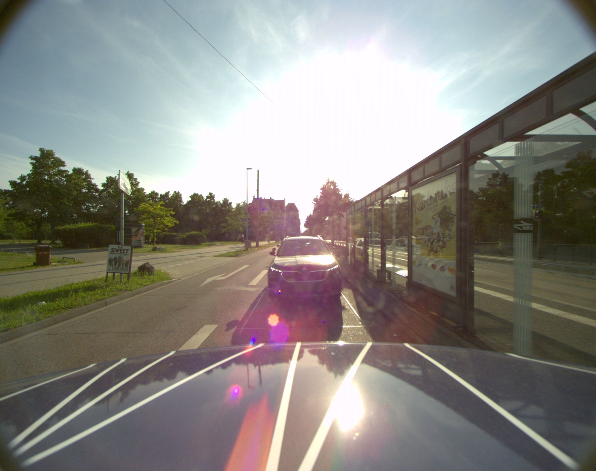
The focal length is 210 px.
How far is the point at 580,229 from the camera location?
1909 centimetres

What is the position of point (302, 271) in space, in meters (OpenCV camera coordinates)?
(0.06, 0.74, 4.56)

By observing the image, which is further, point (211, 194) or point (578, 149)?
point (211, 194)

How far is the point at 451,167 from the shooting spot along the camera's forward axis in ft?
9.46

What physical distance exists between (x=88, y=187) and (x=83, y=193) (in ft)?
9.70

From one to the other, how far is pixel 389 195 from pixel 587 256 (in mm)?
13147

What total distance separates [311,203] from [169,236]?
3077 cm

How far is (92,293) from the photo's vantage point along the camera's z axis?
5.90m

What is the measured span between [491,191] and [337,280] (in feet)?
11.8

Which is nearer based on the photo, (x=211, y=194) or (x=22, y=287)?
(x=22, y=287)

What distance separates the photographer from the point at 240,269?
11.0 meters

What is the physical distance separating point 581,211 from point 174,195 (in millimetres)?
61952

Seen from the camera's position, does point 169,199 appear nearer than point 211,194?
Yes

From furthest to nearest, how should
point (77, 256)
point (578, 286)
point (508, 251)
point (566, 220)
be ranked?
point (566, 220) > point (77, 256) > point (508, 251) > point (578, 286)

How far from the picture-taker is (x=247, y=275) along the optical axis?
918 centimetres

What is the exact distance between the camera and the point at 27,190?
29.3 meters

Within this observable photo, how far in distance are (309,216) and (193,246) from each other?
17795 mm

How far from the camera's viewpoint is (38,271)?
8.87 metres

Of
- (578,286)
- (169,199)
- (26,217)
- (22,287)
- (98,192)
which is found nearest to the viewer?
(22,287)

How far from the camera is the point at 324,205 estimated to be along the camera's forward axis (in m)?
16.7

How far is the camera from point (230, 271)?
10.2 metres

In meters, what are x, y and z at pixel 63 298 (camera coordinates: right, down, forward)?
(-5.81, 1.50, 5.15)

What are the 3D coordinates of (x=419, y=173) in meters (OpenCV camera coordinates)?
(2.09, -1.13, 3.64)
